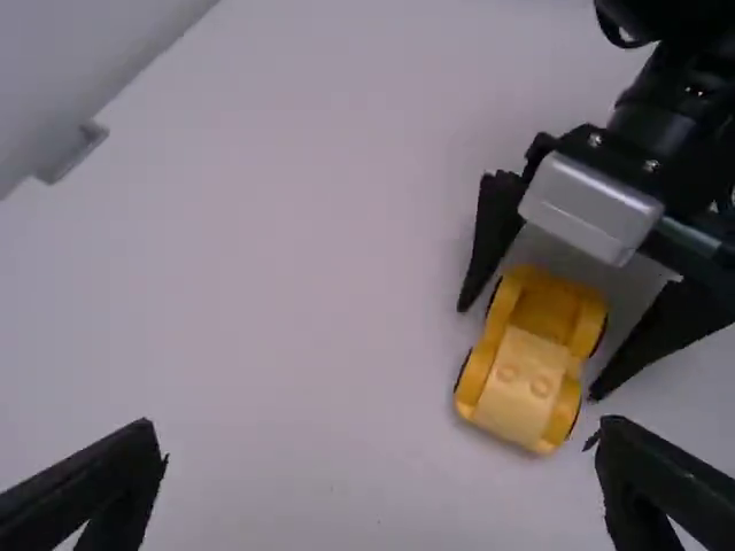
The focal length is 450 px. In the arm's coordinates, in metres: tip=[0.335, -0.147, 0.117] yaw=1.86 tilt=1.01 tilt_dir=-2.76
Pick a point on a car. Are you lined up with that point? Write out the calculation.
Car: at (531, 357)
Going straight down, the gripper lands at: (424, 503)
Error right in the picture ≈ 0.057 m
Error up in the picture ≈ 0.059 m
Picture right, in the arm's axes = (cos(yaw), sin(yaw)) = (cos(1.86), sin(1.86)) = (-0.285, 0.958)
Picture up, in the arm's axes = (-sin(yaw), cos(yaw)) = (-0.958, -0.285)
Move = error right × picture right + error up × picture up = 0.057 × (-0.285, 0.958) + 0.059 × (-0.958, -0.285) = (-0.073, 0.038) m
Target = tip + move = (0.335, -0.147) + (-0.073, 0.038) = (0.262, -0.109) m
Length of the move = √((-0.073)² + 0.038²) = 0.082 m
Lined up (within 0.02 m)? 0.082 ≥ 0.02, so no
